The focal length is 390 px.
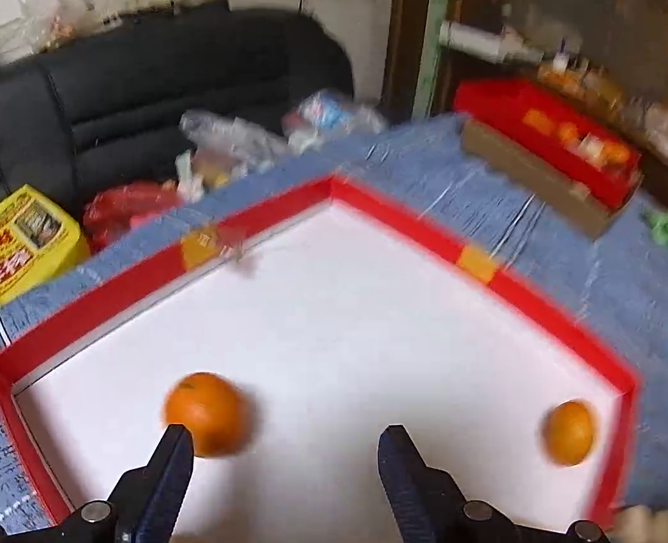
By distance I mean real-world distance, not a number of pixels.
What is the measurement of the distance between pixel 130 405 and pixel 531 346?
23.4 centimetres

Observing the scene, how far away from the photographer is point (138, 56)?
827mm

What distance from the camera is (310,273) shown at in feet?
0.80

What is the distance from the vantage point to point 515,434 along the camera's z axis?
178 millimetres

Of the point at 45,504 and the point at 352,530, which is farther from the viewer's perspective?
the point at 352,530

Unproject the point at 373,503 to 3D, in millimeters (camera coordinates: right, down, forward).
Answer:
(19, 94, 142)

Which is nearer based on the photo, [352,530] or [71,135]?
[352,530]

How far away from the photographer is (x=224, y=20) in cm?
93.5

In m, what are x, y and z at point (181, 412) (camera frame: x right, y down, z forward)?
(-0.056, 0.052, 0.131)

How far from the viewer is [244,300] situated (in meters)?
0.22

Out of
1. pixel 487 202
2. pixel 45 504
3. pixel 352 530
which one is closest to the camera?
pixel 45 504

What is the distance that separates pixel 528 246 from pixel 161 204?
0.62m

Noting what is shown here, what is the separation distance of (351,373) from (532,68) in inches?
39.89

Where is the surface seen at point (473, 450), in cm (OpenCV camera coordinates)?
(7.0, 8.3, 16.7)

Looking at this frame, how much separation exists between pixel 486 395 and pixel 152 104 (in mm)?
1018

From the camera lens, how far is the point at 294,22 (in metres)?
1.04

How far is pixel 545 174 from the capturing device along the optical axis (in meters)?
0.39

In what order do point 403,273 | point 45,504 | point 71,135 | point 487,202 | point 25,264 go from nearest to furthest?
point 45,504
point 403,273
point 487,202
point 25,264
point 71,135

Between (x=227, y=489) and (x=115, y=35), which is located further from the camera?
(x=115, y=35)

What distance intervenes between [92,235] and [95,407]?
0.61 m

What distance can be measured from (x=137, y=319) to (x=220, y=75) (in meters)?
0.99

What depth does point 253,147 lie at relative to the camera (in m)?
0.81

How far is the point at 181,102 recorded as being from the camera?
0.93 m
